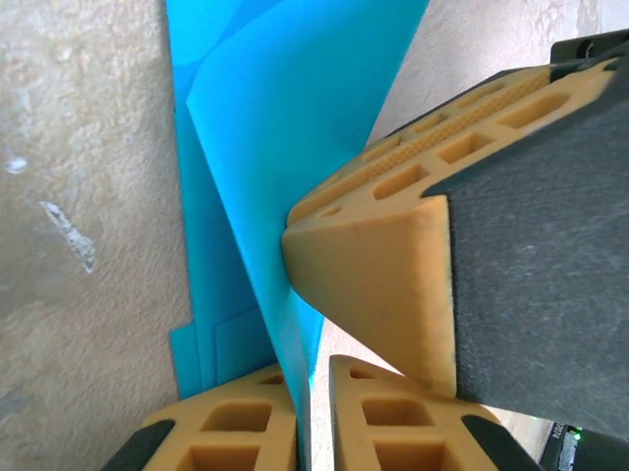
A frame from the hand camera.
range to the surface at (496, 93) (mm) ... 79
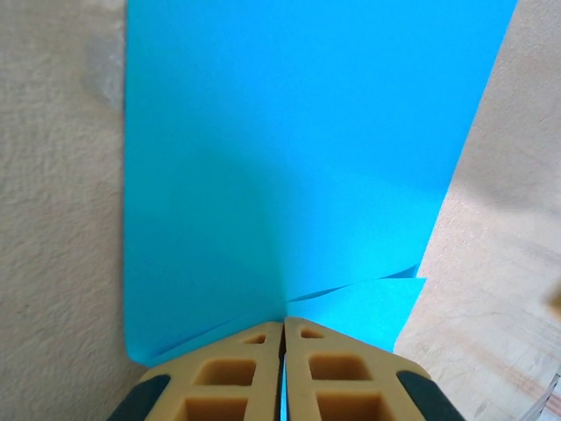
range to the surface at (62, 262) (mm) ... 55
